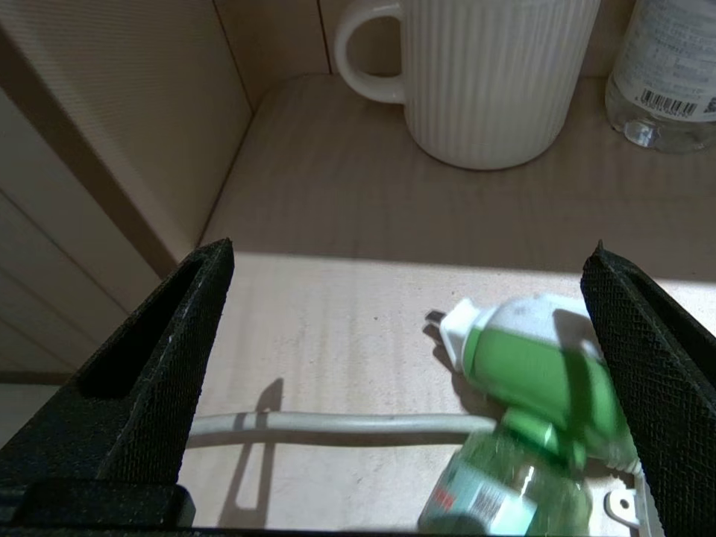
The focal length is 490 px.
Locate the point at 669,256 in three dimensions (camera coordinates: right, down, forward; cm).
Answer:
(14.5, -0.6, 22.1)

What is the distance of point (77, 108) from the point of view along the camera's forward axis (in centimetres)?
17.3

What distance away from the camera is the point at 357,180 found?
26.9cm

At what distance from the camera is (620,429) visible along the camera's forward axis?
0.140 meters

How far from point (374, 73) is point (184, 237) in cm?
14.4

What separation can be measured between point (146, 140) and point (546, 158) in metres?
0.203

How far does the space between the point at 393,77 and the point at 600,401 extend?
20.0cm

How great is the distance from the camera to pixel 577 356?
0.487ft

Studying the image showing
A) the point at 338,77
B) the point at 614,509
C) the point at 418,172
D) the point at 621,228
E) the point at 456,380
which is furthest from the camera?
the point at 338,77

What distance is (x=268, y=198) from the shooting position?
0.269 meters

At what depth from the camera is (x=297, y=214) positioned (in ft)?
0.851

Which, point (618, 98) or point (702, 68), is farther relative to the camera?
point (618, 98)

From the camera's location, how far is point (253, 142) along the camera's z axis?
0.296 metres

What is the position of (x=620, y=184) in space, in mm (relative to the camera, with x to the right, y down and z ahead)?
(137, -44, 248)

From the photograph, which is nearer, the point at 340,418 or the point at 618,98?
the point at 340,418

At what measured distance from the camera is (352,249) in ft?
0.796

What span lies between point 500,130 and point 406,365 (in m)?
0.126

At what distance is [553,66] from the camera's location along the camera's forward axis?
217 mm

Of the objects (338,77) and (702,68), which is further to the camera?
(338,77)

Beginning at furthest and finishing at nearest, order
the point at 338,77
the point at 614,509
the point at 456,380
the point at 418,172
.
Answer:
the point at 338,77 → the point at 418,172 → the point at 456,380 → the point at 614,509

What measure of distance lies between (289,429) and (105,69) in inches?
6.17

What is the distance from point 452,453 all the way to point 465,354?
0.041 meters

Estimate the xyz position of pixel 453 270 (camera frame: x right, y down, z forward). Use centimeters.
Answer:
(4.5, 0.1, 22.9)
